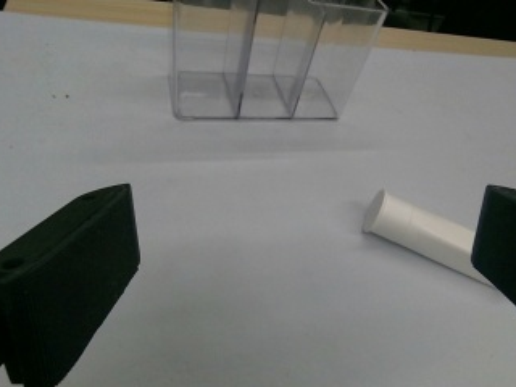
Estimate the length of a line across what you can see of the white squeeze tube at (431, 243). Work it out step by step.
True size ≈ 2.5 cm
Edges: (425, 257), (443, 218)
Apparent size = √((443 - 425)² + (257 - 218)²) = 43 px
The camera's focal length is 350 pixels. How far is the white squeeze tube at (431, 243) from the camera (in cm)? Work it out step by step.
Distance = focal length × true size / apparent size = 350 × 2.5 / 43 = 20.3 cm
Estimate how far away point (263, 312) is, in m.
0.166
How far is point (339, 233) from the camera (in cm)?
20.7
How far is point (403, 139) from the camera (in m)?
0.282
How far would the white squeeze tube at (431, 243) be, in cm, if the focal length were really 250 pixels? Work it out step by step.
Distance = focal length × true size / apparent size = 250 × 2.5 / 43 = 14.5 cm
